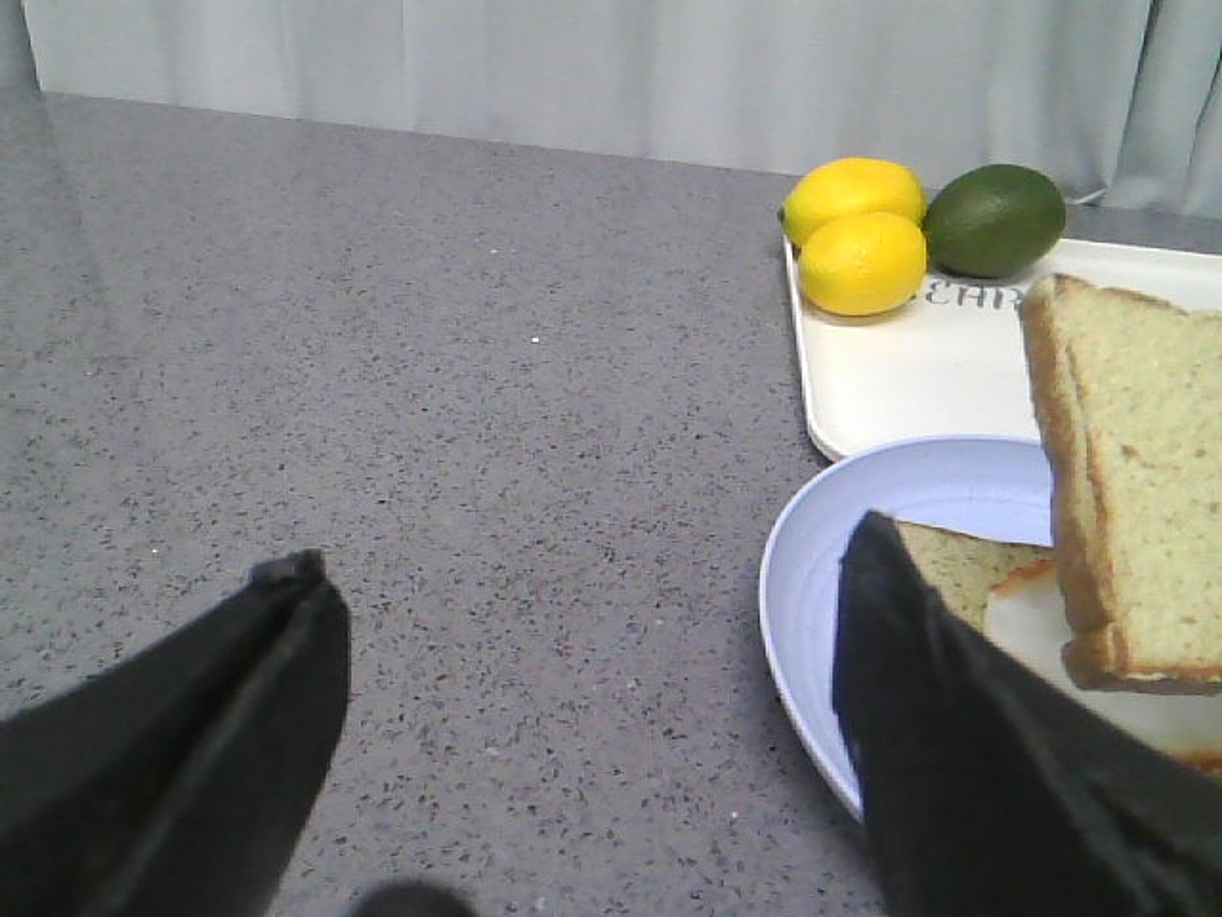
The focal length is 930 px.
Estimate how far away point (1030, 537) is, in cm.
38.1
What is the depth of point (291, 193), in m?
0.62
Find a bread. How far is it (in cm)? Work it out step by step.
Location: (1127, 363)
Edge pixels: (1120, 291), (1120, 686)
Span in pixels = 686 - 291 = 395 px
True span ≈ 8.9 cm
Depth = focal length · true span / span in pixels = 930 · 8.9 / 395 = 21.0 cm
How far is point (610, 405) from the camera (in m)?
0.45
